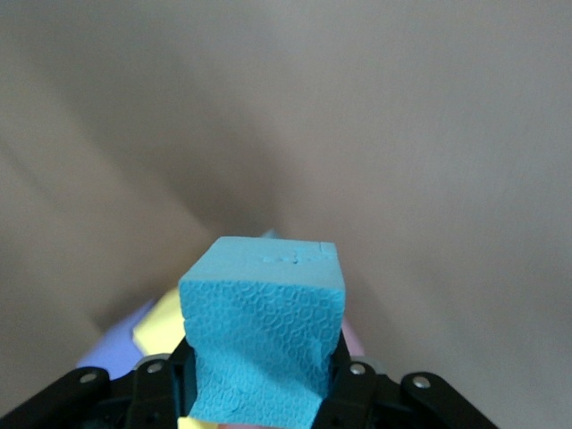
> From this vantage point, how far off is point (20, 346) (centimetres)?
37.6 centimetres
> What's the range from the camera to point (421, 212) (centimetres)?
26.6 centimetres
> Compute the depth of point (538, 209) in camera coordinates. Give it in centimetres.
25.3 centimetres
